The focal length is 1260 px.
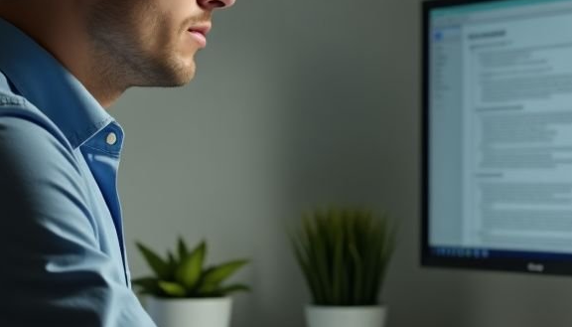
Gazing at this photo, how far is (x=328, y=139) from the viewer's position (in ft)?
6.91

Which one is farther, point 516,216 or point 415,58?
point 415,58

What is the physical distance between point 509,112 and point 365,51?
40 cm

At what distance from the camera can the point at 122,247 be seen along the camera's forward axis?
1.24m

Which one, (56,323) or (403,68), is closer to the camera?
(56,323)

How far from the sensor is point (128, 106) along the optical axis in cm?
198

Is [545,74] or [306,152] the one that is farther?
[306,152]

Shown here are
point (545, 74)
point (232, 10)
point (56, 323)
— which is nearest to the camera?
point (56, 323)

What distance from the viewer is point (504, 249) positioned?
181cm

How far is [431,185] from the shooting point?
1.93 metres

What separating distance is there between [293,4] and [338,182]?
305 mm

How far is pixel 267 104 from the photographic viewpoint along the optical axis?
2065 millimetres

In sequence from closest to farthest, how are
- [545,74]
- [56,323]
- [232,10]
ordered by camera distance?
[56,323] → [545,74] → [232,10]

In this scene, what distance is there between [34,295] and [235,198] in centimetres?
113

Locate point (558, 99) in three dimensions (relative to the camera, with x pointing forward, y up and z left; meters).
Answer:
(1.71, 0.09, -0.38)

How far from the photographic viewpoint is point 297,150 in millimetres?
2085

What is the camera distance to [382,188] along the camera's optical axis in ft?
7.02

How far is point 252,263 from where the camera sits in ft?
6.75

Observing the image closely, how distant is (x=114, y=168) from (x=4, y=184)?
0.30m

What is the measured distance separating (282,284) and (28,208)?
1.16 m

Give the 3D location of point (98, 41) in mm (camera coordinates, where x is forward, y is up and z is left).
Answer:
(1209, 116, 176)

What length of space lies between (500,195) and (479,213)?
0.18 feet

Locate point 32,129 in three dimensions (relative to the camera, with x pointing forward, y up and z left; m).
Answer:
(0.98, 0.03, 0.19)
